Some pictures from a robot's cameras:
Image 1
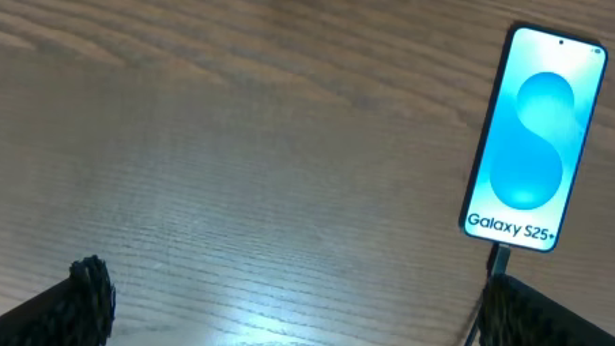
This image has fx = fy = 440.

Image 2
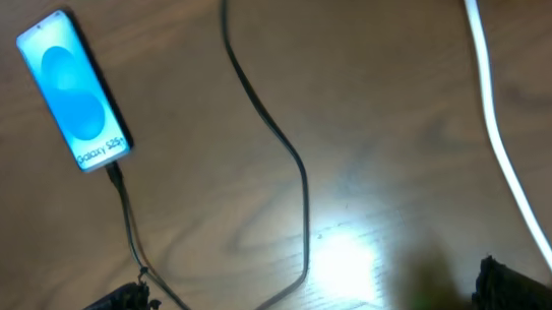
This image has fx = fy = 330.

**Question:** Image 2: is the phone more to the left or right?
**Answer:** left

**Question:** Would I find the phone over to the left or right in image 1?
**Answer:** right

